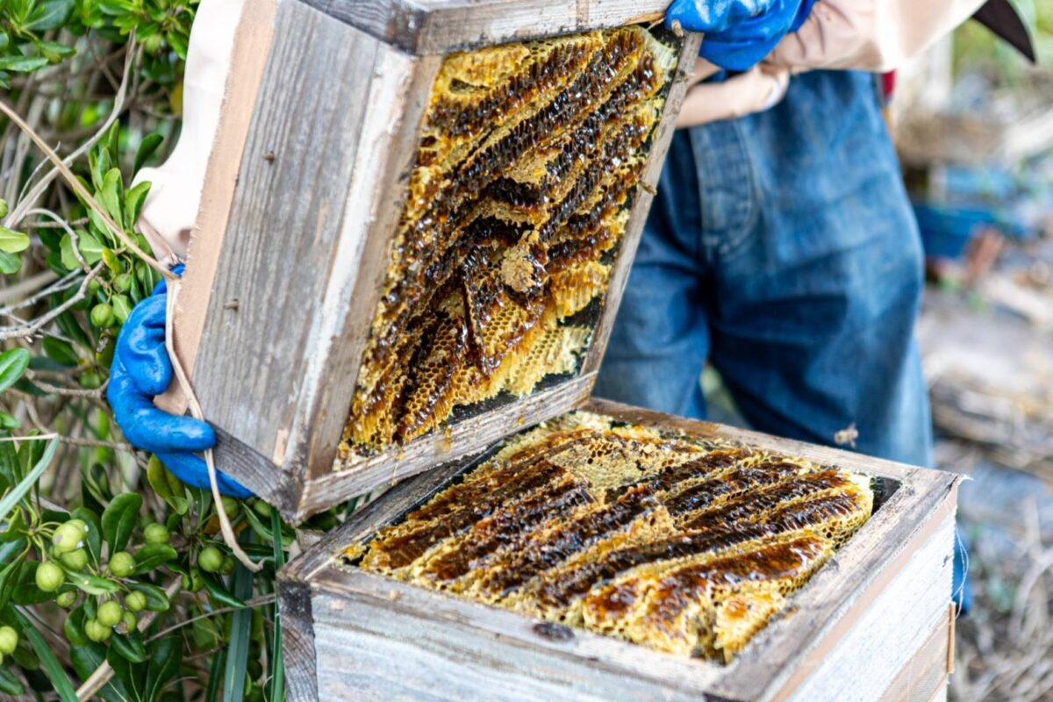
length the weathered wood plank at pixel column 360, row 249 please
Give it in inches.
About 11.0 in

Judging from the image, how far is the blue rubber glove at pixel column 151, row 381 from the weathered wood plank at pixel column 360, row 249? Give it in inches.
About 8.4 in

I'm curious how wide the weathered wood plank at pixel column 360, row 249 is. Give it in inches.
About 1.3 in

